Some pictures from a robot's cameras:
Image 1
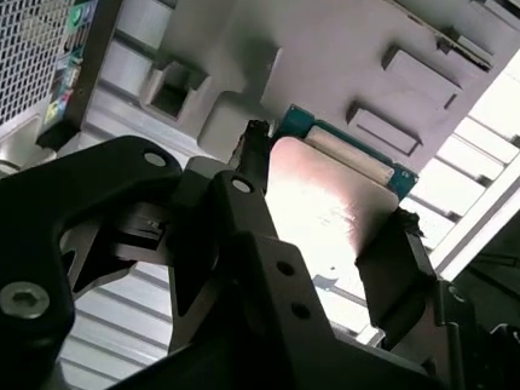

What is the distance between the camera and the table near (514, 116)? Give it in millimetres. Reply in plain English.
The camera is 355 millimeters from the table near (514, 116).
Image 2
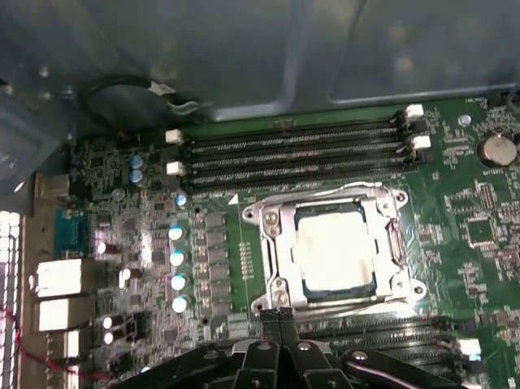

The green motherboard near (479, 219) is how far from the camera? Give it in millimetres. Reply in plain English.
It's about 197 millimeters away.
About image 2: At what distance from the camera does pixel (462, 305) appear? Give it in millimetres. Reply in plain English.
Its depth is about 187 millimeters.
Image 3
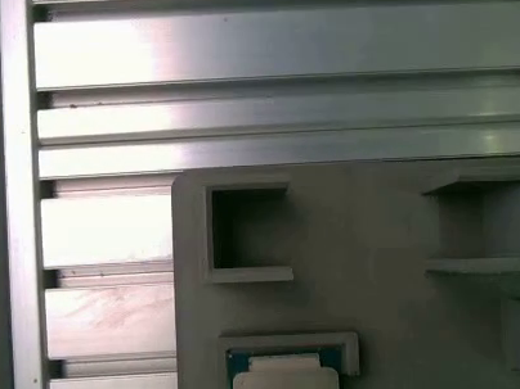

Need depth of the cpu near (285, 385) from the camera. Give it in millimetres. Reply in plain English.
Looks like 198 millimeters.
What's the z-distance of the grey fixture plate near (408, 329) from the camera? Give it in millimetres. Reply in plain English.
The camera is 217 millimeters from the grey fixture plate near (408, 329).
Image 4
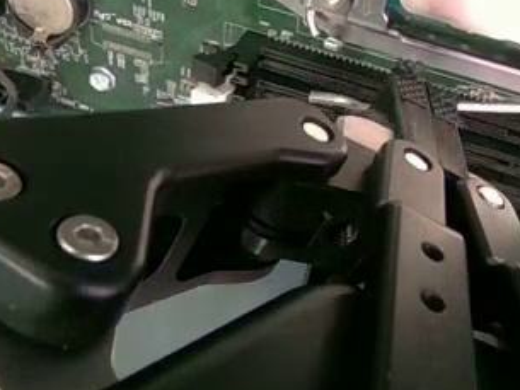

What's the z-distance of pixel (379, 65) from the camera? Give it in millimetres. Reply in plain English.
Maybe 168 millimeters.
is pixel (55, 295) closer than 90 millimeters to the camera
yes
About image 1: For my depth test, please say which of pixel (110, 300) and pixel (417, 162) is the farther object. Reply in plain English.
It's pixel (110, 300).
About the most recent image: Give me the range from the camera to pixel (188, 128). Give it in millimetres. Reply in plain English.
It's roughly 98 millimeters from the lens.
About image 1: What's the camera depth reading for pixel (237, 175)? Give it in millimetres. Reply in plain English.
About 117 millimeters.
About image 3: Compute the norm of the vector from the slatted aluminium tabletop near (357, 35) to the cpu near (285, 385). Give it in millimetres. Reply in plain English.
Straight line: 157 millimeters.
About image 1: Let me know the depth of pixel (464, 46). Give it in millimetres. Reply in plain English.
That's 307 millimeters.
